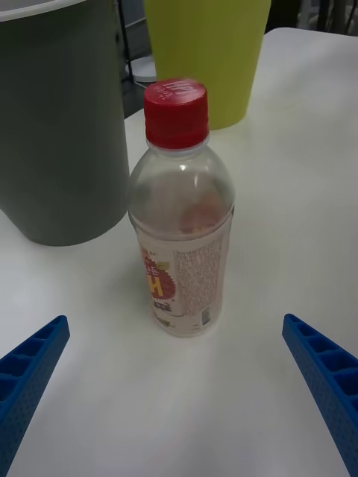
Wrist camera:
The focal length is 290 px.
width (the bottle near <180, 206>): 6.2 cm
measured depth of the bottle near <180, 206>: 15.7 cm
